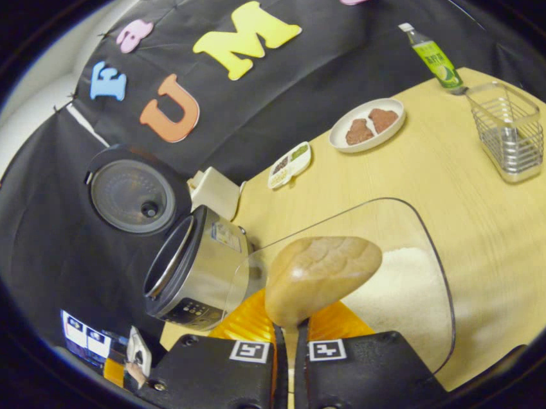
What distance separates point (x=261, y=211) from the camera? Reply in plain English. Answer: The distance between the camera and point (x=261, y=211) comes out to 57.5 cm.
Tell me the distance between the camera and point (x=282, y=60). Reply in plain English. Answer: From the viewpoint of this photo, point (x=282, y=60) is 56.4 cm away.
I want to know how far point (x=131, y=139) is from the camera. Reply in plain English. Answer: The camera sees point (x=131, y=139) at a depth of 83.9 cm.
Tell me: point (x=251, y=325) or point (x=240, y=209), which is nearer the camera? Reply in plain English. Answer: In the depth comparison of point (x=251, y=325) and point (x=240, y=209), the closer one is point (x=251, y=325).
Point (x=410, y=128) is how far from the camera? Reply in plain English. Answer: Point (x=410, y=128) is at a depth of 34.7 cm.
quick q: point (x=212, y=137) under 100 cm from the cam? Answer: Yes.
